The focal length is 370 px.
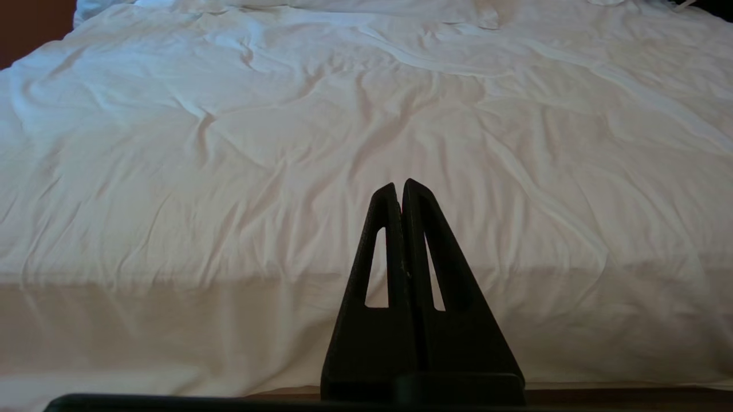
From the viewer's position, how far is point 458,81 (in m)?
0.65

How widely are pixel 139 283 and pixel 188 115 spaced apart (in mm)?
291

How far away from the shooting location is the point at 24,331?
18.48 inches

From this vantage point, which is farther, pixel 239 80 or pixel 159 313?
pixel 239 80

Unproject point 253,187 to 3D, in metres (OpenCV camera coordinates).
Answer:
(-0.135, -0.029, 0.450)

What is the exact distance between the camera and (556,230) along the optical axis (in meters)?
0.40

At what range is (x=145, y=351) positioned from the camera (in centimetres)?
47.9

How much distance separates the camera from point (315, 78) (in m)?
0.67

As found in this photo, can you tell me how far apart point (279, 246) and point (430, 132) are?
0.870 feet

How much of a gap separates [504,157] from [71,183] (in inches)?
21.62

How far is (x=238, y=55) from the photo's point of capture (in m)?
0.77

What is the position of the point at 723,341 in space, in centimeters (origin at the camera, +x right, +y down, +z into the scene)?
(40.9, 14.8, 41.9)

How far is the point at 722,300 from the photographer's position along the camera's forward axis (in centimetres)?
39.0

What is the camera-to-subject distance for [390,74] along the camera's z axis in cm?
67.3

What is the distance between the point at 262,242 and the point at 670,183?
1.547 feet

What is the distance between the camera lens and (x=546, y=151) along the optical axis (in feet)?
1.57

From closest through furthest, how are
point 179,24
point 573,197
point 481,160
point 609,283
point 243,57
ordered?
point 609,283 < point 573,197 < point 481,160 < point 243,57 < point 179,24

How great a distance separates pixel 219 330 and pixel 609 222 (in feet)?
1.50

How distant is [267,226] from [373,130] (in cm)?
21.4

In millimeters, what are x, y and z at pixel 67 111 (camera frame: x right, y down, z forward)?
(-478, -160, 594)

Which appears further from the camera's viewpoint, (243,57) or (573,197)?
(243,57)

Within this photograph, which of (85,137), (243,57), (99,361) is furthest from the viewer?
(243,57)

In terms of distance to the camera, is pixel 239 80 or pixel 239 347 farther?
pixel 239 80
